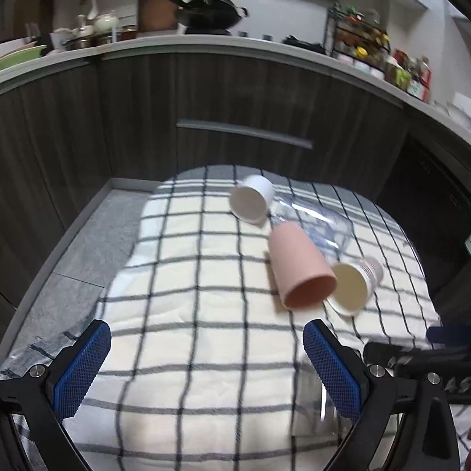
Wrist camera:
### If the camera swivels sideways, in which direction, left or right, does the paper cup at (358,279) get centred before it is lost?
A. left B. right
B

### Under the convention that brightness falls off with distance from the lens in a depth image, which object shows up more brightly, the paper cup at (358,279) or the white cup at (250,198)?
A. the paper cup B. the white cup
A

### If the only one of the white cup at (250,198) and the paper cup at (358,279) left unmoved is the one nearest the lens, is the white cup at (250,198) left unmoved?
A. no B. yes
A

### Printed on a clear overhead transparency and flipped over, which side of the white cup at (250,198) would the paper cup at (358,279) show up on, right or left?
A. right B. left
B

